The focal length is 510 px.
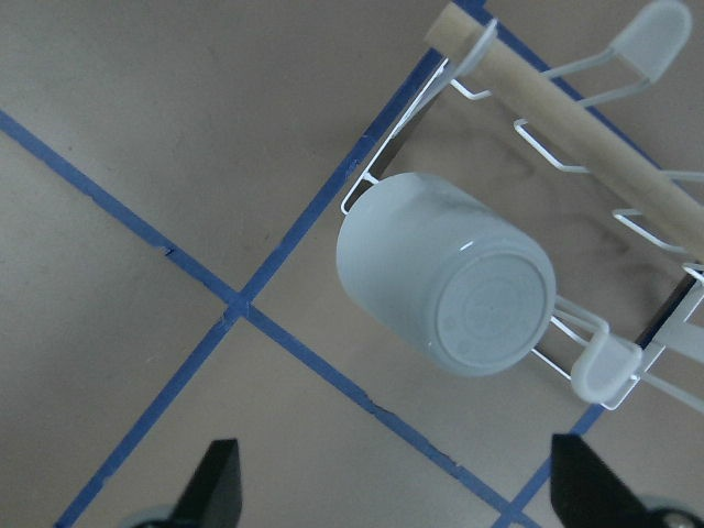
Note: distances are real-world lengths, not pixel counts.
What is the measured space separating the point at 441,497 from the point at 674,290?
0.211 m

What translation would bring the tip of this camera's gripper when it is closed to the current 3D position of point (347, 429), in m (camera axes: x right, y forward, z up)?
(-0.018, 0.182, -0.053)

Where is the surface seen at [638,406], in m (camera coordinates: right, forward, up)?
(0.192, 0.347, -0.100)

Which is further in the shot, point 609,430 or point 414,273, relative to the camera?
point 609,430

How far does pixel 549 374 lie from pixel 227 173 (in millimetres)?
250

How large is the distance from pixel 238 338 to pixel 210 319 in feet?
0.070

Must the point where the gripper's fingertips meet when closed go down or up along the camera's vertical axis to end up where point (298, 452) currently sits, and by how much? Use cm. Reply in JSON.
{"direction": "down", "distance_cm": 6.9}

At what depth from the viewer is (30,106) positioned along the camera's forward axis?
0.312 meters

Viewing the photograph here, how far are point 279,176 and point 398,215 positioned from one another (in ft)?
0.452

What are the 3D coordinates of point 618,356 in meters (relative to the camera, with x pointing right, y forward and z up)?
(0.093, 0.181, -0.034)

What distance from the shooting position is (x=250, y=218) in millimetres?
325

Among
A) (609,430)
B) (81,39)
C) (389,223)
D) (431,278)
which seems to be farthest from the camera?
(609,430)

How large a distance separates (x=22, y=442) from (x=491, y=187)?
35.0 cm

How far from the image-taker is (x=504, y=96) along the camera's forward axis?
161 mm

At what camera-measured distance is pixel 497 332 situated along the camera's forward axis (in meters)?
0.182

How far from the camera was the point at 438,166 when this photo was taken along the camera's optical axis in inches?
12.81

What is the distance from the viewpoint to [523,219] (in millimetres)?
331

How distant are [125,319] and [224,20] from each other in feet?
0.651

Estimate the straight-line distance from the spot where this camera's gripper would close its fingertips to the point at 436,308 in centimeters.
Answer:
4.9

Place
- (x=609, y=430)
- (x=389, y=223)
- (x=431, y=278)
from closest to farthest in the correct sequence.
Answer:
(x=431, y=278)
(x=389, y=223)
(x=609, y=430)

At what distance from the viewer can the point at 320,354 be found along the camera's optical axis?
0.336 meters

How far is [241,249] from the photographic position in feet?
1.071

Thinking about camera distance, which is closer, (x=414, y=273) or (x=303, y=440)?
(x=414, y=273)

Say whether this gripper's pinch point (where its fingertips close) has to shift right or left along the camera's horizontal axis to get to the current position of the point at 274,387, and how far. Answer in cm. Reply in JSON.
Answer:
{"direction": "left", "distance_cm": 6.6}

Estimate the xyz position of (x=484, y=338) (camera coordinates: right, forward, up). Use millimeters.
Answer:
(45, 181, -28)

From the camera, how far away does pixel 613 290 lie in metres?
0.339

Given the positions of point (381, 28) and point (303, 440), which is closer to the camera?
point (381, 28)
